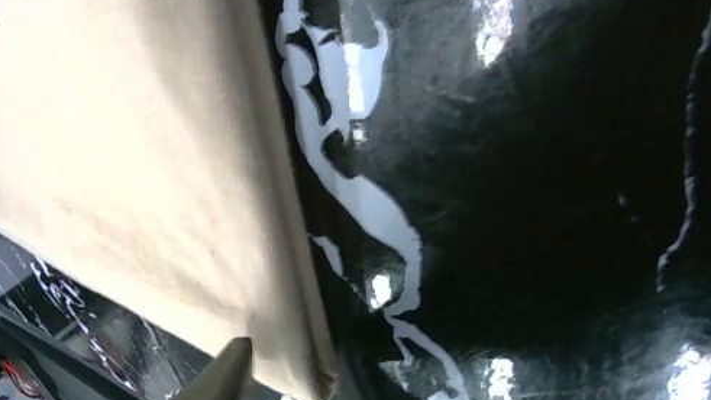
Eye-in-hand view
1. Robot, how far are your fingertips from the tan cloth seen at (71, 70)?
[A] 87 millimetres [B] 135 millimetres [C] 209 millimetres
[A] 87 millimetres
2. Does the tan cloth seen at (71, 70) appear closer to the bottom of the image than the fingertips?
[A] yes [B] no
[B] no
